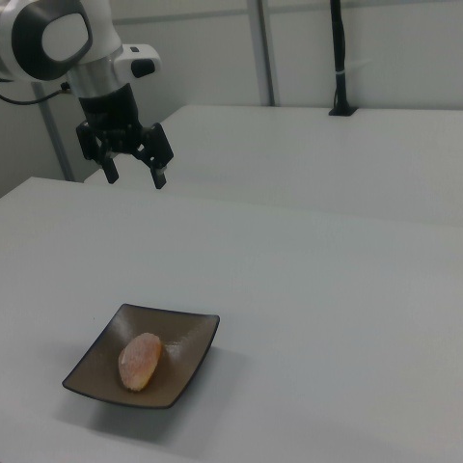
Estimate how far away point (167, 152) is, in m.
0.863
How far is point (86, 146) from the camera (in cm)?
90.3
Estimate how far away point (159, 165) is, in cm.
85.9
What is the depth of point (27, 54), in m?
0.665
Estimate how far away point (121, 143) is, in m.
0.854
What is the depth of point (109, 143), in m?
0.865
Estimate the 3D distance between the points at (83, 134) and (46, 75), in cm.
19.9
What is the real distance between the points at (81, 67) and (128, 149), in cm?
14.3
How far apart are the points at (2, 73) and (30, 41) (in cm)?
7.1
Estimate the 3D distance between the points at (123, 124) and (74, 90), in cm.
8.1
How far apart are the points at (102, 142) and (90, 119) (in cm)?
5.2
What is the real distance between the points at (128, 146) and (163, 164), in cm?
5.7
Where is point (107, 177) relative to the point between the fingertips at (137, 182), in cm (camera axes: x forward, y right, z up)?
0.5, -4.8, 1.0
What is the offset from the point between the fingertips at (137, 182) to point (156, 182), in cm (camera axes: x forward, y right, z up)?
-3.7, 3.4, -0.3
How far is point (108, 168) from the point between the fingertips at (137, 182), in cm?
5.1
